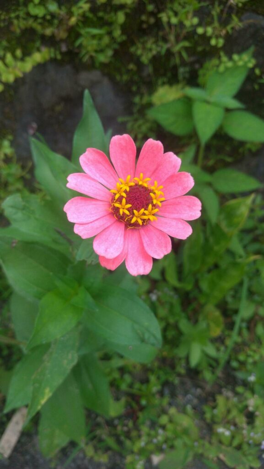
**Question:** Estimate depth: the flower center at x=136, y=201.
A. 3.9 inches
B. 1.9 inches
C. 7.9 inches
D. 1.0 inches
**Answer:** C

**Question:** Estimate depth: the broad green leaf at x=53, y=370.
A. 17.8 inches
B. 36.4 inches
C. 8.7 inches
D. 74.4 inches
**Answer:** C

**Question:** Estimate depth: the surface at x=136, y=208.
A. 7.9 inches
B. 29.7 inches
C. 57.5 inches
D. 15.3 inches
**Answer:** A

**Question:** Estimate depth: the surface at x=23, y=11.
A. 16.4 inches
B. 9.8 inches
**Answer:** B

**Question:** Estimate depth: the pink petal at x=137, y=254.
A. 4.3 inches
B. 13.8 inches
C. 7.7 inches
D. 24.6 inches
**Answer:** C

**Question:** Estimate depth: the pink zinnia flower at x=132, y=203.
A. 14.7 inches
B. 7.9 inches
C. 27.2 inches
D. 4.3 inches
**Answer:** B

